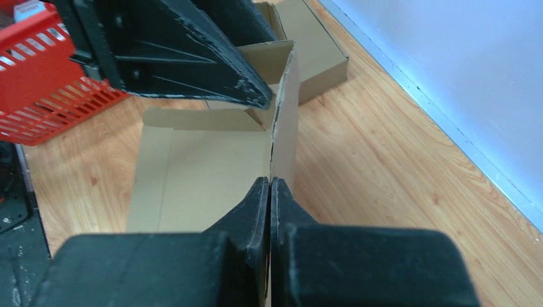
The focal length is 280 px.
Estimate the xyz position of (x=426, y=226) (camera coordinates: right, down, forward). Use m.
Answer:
(0.249, 0.117, 0.429)

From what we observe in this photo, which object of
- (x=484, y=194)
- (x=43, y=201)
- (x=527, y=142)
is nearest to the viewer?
(x=527, y=142)

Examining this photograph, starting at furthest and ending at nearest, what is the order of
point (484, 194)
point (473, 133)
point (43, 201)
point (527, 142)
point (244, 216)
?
point (43, 201), point (473, 133), point (484, 194), point (527, 142), point (244, 216)

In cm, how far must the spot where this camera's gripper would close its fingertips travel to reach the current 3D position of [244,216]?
5.9

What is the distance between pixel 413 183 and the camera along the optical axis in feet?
1.485

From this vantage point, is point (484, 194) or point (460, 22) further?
point (484, 194)

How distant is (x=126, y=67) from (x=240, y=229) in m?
0.112

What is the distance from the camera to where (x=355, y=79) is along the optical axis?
1.735ft

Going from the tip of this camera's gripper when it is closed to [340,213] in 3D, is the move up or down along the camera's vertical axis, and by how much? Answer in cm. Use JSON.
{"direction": "down", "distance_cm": 8.4}

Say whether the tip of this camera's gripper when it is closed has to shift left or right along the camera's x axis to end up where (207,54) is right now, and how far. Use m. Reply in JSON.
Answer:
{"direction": "left", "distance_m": 0.024}

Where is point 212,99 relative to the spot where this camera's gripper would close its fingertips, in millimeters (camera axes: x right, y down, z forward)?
(-26, -48, 9)

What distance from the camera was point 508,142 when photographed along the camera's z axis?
0.417m

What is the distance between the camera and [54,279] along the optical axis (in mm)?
31

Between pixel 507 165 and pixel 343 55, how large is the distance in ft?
1.059

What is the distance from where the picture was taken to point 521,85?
0.353 metres

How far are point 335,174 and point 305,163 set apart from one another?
5.6 centimetres

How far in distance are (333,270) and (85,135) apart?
661mm

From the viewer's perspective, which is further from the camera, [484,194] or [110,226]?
[110,226]

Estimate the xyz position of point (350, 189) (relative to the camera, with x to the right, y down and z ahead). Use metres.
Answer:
(0.138, 0.063, 0.462)

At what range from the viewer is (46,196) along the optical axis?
1.736 feet

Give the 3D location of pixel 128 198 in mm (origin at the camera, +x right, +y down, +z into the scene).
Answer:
(-260, 86, 506)

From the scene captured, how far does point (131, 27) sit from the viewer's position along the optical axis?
134 millimetres

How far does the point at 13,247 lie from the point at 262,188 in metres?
0.616

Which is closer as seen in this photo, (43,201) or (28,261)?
(28,261)

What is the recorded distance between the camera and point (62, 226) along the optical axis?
1.658ft

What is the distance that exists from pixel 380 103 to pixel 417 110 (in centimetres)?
6.5

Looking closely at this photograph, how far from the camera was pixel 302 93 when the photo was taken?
1.639 ft
